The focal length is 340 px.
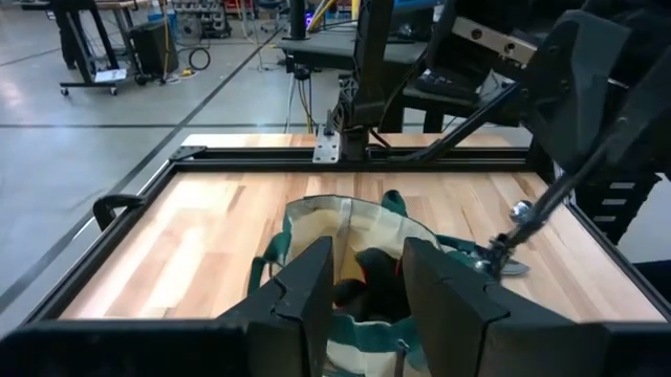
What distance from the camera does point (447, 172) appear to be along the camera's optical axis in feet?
2.182

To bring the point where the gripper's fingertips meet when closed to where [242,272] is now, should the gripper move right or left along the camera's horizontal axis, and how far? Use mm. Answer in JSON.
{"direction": "left", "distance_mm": 140}

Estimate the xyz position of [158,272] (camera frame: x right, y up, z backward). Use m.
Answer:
(-0.246, -0.111, -0.461)

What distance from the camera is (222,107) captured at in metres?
3.251

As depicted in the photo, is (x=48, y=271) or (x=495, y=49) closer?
(x=495, y=49)

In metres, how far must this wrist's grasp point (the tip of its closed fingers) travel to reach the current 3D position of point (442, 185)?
0.550

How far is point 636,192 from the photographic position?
0.665 m

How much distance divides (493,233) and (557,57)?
40.0 cm

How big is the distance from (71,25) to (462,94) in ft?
13.401

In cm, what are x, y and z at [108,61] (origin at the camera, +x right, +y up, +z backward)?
(-261.5, 148.5, -381.8)

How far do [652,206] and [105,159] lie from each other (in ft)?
11.287

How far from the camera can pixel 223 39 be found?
5441 mm

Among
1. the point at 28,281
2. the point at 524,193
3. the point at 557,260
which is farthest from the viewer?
the point at 28,281

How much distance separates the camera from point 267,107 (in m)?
3.232

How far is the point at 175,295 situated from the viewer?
42.9 centimetres

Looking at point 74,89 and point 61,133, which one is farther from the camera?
point 74,89

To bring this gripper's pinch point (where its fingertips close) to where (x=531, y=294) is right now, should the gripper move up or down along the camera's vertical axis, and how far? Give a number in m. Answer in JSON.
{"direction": "down", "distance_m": 0.110}

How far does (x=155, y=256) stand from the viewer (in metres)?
0.488

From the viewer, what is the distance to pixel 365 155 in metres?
0.677

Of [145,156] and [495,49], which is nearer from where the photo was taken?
[495,49]

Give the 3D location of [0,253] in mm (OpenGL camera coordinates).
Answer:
(-1689, -312, -1682)

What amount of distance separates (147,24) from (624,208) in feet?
14.480

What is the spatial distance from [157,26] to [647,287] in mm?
4562

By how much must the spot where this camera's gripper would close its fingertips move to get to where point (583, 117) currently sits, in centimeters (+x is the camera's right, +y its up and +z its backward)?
(8.7, 4.8, -2.3)

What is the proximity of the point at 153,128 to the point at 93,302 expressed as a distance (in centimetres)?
286.1

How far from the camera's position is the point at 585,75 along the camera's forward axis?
14.6 centimetres

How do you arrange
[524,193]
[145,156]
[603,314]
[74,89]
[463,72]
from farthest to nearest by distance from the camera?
[74,89] → [145,156] → [524,193] → [603,314] → [463,72]
